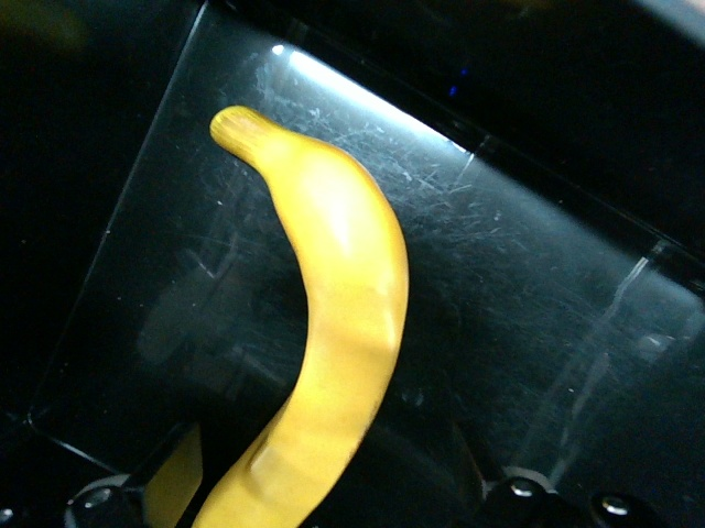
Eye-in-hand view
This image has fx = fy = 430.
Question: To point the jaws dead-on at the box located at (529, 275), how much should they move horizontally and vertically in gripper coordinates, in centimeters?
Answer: 8.0 centimeters right / 5.9 centimeters up

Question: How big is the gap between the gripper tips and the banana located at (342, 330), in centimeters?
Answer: 4.8 centimeters

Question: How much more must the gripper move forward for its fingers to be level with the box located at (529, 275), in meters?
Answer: 0.013 meters

